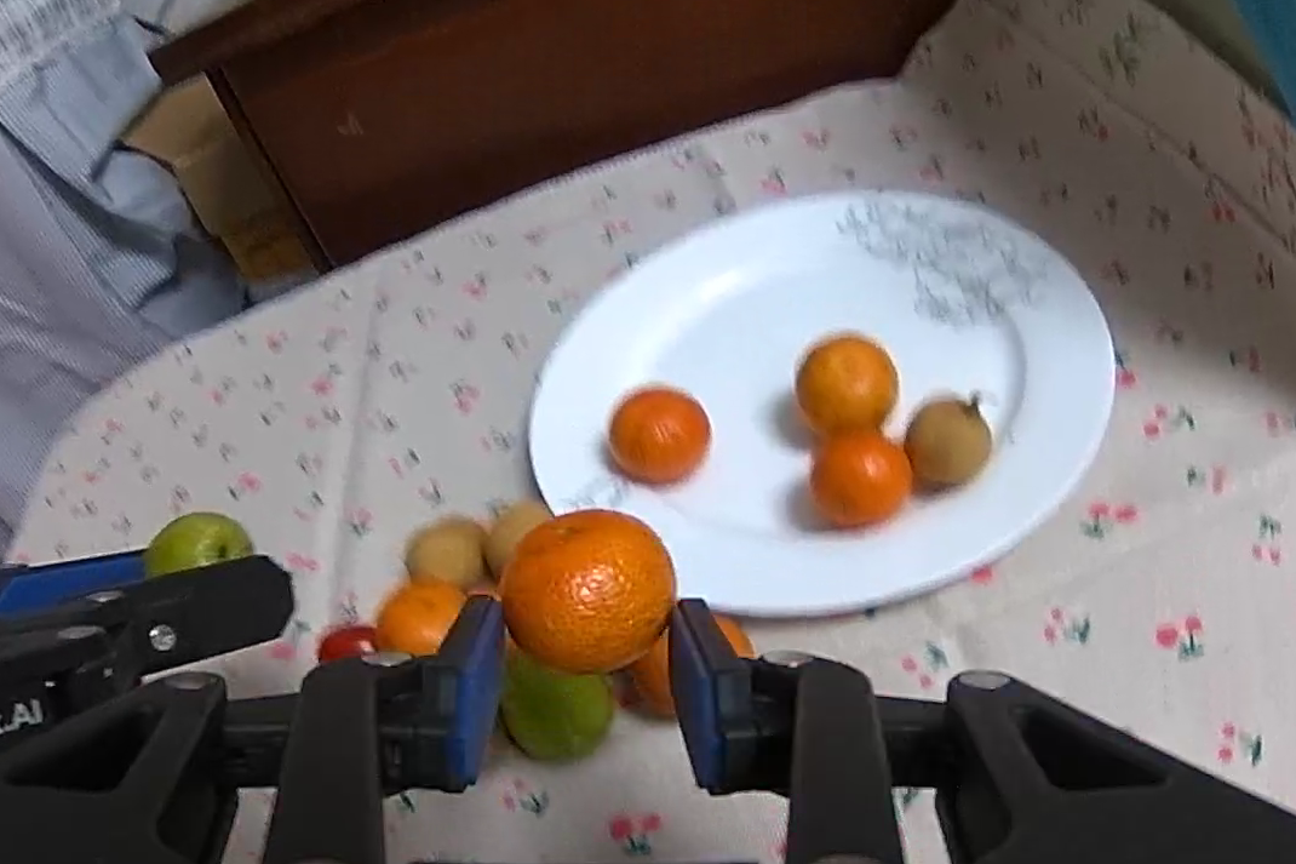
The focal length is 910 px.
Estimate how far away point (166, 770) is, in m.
0.070
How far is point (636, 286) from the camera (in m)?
0.371
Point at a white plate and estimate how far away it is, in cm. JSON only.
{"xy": [967, 299], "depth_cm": 31.0}
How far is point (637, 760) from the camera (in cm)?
22.9
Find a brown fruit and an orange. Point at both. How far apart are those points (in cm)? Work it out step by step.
Brown fruit: at (946, 441), depth ≈ 24.2 cm
Orange: at (590, 584), depth ≈ 14.3 cm
Offset across the image ≈ 10.4 cm
Depth offset = 24.2 - 14.3 = 9.9 cm
Total distance = √(offset across the image² + depth offset²) = √(10.4² + 9.9²) = 14.4 cm
